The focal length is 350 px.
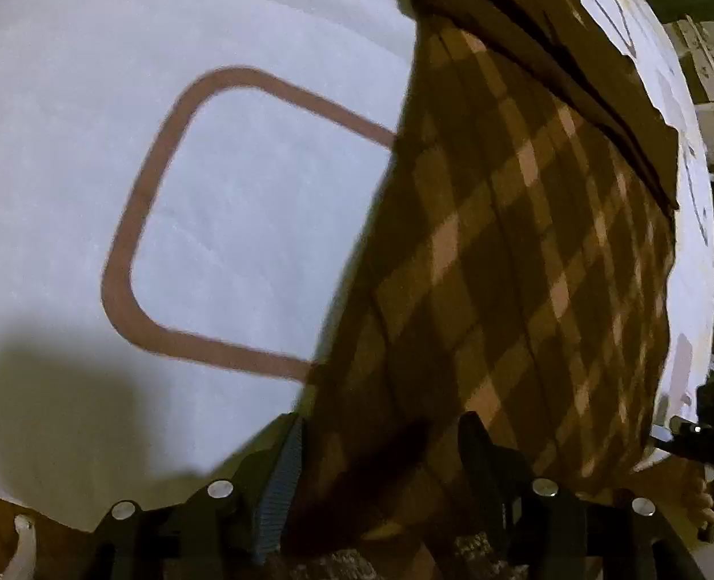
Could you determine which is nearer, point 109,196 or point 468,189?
point 109,196

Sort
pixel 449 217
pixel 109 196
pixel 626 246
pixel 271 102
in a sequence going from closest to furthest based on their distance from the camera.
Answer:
1. pixel 109 196
2. pixel 271 102
3. pixel 449 217
4. pixel 626 246

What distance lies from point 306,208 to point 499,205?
92 mm

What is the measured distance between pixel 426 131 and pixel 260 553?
0.537ft

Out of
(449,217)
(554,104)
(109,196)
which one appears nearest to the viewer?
(109,196)

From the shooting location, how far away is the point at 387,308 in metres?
0.14

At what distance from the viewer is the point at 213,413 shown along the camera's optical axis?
11.0 centimetres

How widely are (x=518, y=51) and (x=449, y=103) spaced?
0.275 ft

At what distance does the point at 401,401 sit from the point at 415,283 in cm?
4.8

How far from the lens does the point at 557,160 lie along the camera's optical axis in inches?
6.90

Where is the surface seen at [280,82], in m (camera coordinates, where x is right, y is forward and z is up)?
(-0.032, 0.121, 0.084)

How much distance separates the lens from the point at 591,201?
0.19 m

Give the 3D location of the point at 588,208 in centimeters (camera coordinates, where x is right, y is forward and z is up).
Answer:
(14.8, 18.8, 5.8)

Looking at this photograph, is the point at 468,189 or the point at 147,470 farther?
the point at 468,189

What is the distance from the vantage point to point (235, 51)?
0.367ft

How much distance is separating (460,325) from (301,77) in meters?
0.13

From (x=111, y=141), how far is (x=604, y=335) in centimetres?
29.3

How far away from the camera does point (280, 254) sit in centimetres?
12.2

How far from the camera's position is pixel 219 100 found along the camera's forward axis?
0.11 m

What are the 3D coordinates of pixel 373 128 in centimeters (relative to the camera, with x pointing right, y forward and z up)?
(0.6, 13.9, 7.0)

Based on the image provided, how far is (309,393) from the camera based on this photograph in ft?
0.41

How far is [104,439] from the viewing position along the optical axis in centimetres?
9.1
